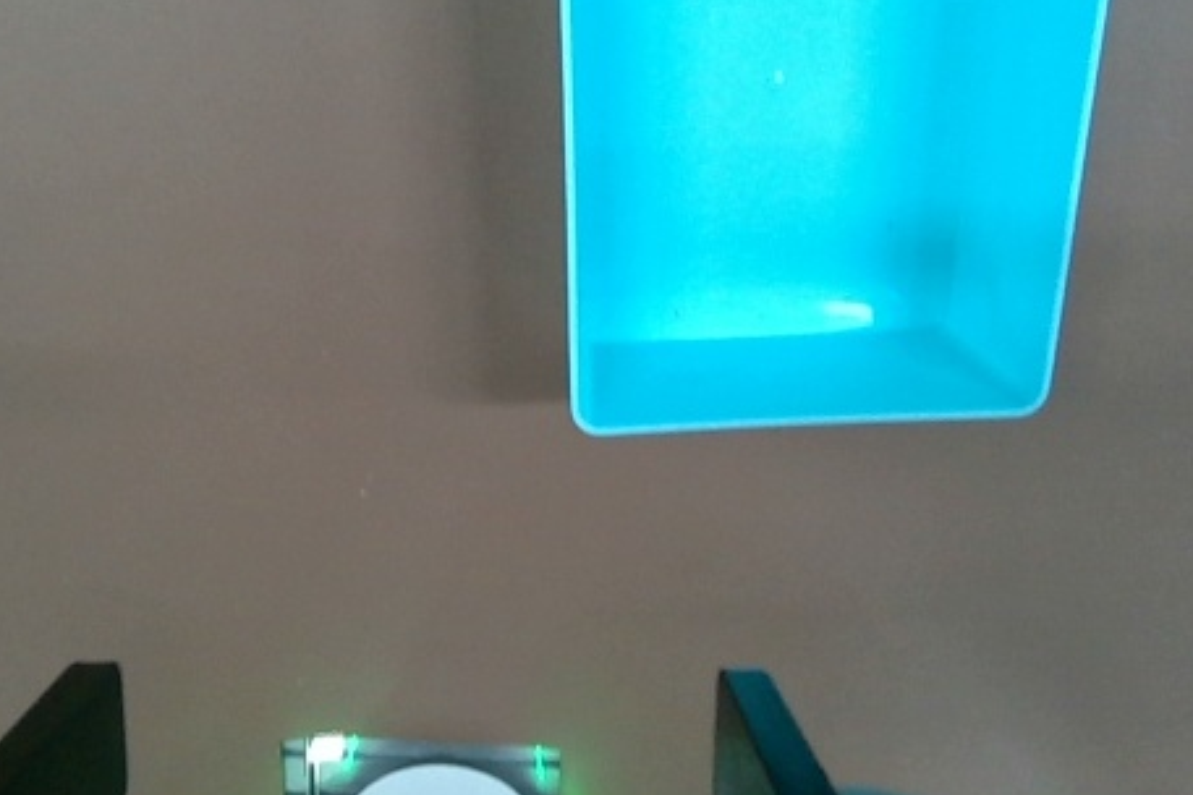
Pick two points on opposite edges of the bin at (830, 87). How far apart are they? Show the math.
True span: about 25.8 cm
Edges: (562, 71), (1101, 58)
Span in the image = sqrt((1101 - 562)^2 + (71 - 58)^2) = 539 px
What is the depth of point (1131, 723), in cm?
70.4
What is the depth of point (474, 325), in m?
0.61
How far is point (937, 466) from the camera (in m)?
0.64
